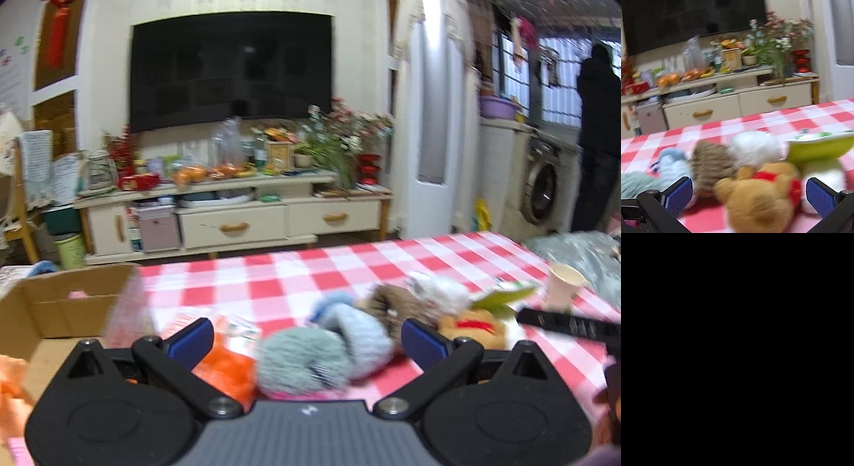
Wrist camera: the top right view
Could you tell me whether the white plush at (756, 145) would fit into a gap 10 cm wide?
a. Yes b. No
a
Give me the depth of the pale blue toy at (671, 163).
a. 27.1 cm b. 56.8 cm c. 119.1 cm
a
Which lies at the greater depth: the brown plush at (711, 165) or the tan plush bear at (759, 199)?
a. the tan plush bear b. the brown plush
b
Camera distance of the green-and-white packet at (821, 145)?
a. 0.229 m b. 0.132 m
a
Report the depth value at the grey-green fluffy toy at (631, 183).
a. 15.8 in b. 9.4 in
b
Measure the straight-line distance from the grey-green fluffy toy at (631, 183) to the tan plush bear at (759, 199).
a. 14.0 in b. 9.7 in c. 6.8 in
c
